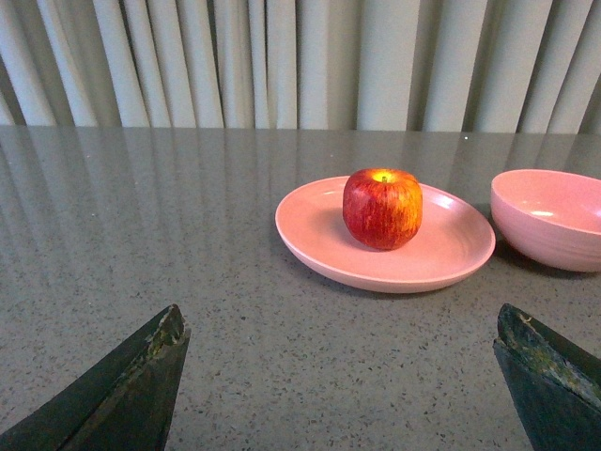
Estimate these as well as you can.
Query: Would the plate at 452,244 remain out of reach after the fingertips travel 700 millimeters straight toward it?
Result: no
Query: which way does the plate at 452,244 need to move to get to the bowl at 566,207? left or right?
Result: right
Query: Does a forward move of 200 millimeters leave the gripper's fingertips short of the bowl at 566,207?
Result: yes
